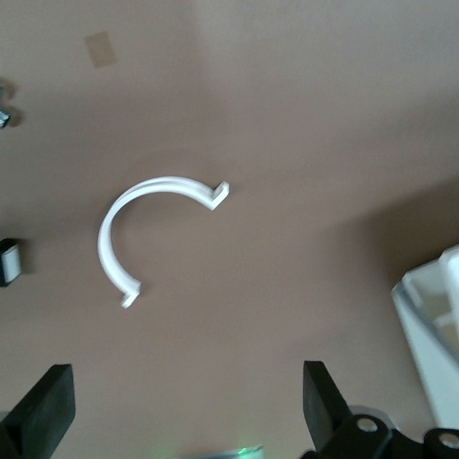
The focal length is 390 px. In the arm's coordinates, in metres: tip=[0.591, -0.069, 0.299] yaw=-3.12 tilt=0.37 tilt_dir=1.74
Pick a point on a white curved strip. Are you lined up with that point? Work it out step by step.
White curved strip: at (184, 186)
Going straight down, the gripper lands at: (188, 161)
Gap right in the image ≈ -0.007 m
Gap up in the image ≈ -0.027 m
Image right, in the arm's axes = (cos(yaw), sin(yaw)) = (cos(-3.12), sin(-3.12)) = (-1.000, -0.022)
Image up, in the arm's axes = (-sin(yaw), cos(yaw)) = (0.022, -1.000)
Move = gap right * image right + gap up * image up = -0.007 * (-1.000, -0.022) + (-0.027) * (0.022, -1.000) = (0.006, 0.027) m
New position = tip + move = (0.591, -0.069) + (0.006, 0.027) = (0.597, -0.042) m
Distance to move = sqrt(0.006^2 + 0.027^2) = 0.028 m
Lined up (within 0.02 m)? 0.028 >= 0.02, so no
